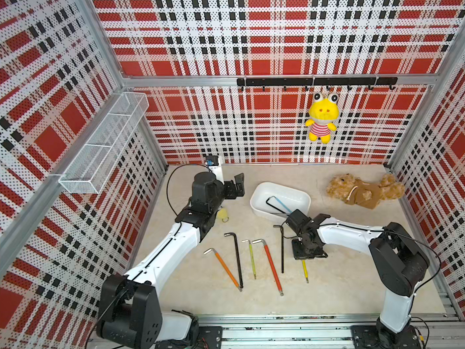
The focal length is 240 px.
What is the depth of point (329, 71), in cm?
91.0
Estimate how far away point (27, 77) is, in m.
0.576
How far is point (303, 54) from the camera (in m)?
0.862
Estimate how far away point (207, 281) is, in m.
0.875
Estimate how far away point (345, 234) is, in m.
0.594
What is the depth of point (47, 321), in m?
0.618
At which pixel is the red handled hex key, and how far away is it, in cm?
(271, 261), 91.2 cm
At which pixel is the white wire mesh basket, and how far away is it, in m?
(90, 168), 0.706 m
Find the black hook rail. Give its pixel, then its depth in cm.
(369, 81), 91.7 cm
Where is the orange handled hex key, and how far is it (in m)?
(222, 262), 0.915 m
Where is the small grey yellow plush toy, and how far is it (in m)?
(222, 214), 1.026 m
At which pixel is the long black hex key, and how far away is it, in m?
(240, 277), 0.875 m
